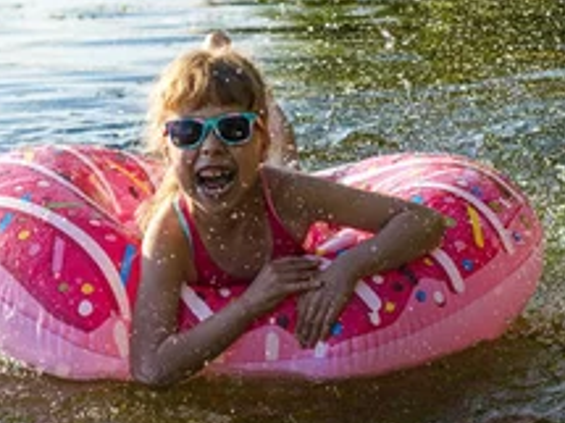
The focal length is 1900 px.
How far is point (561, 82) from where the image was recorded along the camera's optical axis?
984 cm

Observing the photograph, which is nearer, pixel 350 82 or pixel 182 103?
pixel 182 103

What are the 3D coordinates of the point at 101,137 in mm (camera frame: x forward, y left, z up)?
(9383, 894, 363)

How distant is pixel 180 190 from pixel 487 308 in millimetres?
1050

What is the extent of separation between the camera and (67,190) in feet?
20.6

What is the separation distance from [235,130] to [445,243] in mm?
896

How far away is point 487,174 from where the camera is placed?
20.9 ft

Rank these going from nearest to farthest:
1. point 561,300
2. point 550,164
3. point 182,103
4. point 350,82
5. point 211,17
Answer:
point 182,103, point 561,300, point 550,164, point 350,82, point 211,17

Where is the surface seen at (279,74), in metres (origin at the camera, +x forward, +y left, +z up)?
(10.53, 0.01, 0.76)

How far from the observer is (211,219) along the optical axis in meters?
5.80

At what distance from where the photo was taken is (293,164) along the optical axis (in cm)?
666

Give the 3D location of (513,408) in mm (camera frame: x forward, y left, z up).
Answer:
(5594, -680, -579)

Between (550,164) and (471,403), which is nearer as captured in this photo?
(471,403)

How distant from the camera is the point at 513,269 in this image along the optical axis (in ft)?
20.1

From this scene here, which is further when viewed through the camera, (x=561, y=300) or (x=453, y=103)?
(x=453, y=103)

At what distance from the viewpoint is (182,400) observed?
5.76 m

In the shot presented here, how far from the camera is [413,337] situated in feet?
19.3

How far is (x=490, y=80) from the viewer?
1001cm

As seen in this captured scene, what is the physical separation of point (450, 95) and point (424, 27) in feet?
7.28

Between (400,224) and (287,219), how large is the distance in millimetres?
351

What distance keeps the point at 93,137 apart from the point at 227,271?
11.9 feet

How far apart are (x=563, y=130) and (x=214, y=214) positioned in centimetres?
340

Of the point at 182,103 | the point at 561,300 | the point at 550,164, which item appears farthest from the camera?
the point at 550,164
